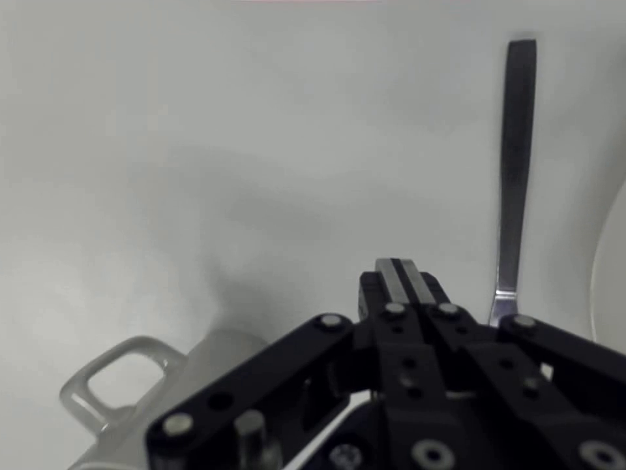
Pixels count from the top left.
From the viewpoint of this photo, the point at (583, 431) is 74 millimeters away.
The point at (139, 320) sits 290 millimeters from the camera.
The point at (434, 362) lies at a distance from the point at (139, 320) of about 241 millimeters.
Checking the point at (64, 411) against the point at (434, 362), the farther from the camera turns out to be the point at (64, 411).
